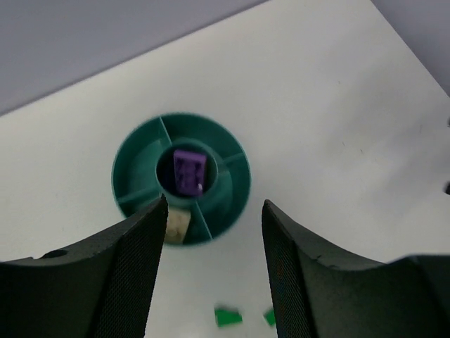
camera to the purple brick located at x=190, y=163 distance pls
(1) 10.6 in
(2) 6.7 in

1

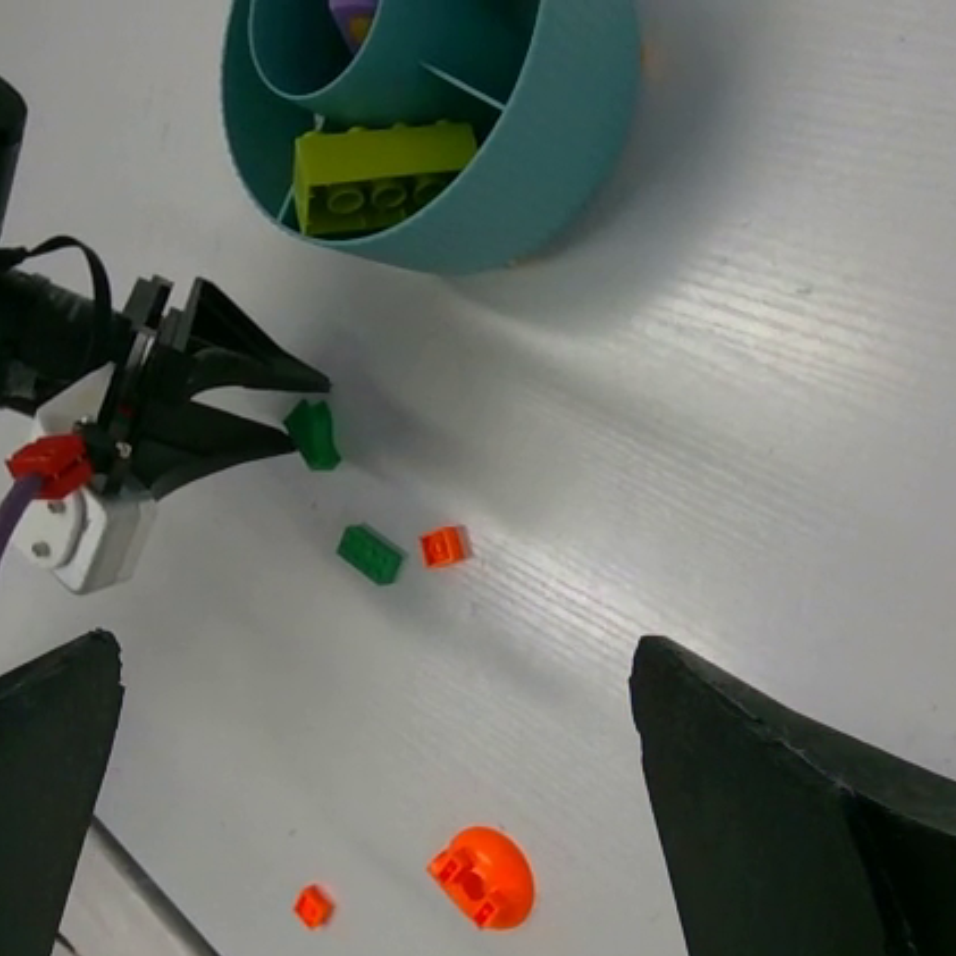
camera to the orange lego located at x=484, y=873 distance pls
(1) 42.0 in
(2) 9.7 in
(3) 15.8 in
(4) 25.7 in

3

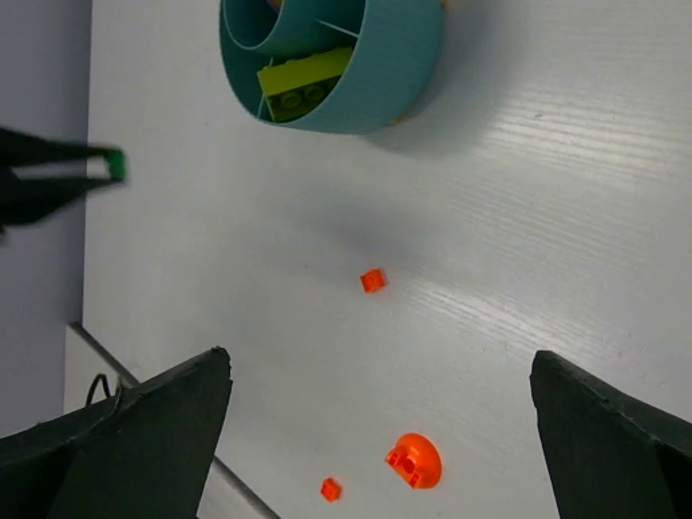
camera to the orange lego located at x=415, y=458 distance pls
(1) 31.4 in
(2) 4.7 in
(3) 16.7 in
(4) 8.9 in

3

